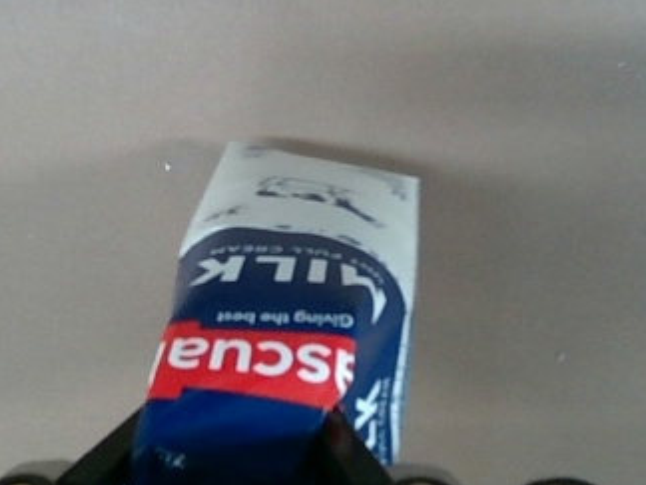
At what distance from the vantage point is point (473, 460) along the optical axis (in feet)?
1.259

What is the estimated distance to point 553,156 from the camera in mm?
339

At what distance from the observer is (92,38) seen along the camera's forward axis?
31.7 cm

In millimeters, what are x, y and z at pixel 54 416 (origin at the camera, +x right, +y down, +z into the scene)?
(-128, 82, 372)

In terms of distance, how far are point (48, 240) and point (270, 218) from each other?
192mm

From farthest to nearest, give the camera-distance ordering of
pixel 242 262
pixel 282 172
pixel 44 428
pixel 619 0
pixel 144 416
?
1. pixel 44 428
2. pixel 619 0
3. pixel 282 172
4. pixel 242 262
5. pixel 144 416

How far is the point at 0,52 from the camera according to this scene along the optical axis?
1.042ft

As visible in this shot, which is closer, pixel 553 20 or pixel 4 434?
pixel 553 20

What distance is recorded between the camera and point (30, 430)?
37.4cm

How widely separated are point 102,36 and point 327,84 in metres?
0.098

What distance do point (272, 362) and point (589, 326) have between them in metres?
0.259

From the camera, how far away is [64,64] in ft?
1.051

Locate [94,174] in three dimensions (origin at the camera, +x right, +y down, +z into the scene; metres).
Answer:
(-0.101, -0.030, 0.335)

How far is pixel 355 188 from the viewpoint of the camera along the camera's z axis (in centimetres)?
22.9

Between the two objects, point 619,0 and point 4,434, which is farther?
point 4,434

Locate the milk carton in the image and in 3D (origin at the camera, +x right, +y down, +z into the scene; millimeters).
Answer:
(278, 348), at (-8, 19, 144)

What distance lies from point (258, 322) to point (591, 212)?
239 millimetres

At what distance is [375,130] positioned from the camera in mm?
333
